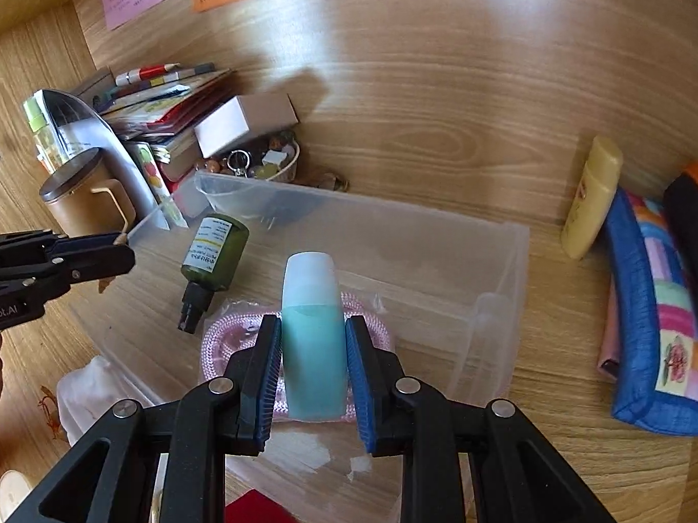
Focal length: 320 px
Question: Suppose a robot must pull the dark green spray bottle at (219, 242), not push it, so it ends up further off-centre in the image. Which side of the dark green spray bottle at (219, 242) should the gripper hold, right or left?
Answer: left

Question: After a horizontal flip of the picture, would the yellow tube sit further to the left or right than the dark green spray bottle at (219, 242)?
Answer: left

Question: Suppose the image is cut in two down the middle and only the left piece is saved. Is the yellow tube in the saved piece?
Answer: no

